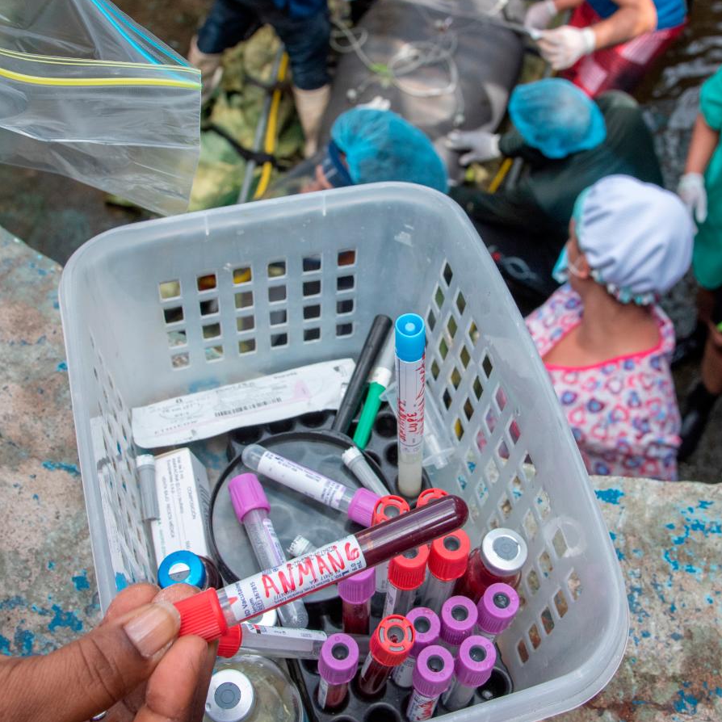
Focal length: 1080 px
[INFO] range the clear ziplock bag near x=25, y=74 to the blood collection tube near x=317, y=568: 24.7 cm
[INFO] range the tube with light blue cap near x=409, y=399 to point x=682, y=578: 15.4 cm
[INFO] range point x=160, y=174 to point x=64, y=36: 7.6 cm
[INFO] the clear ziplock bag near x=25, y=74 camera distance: 47.3 cm
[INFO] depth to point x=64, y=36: 49.6 cm
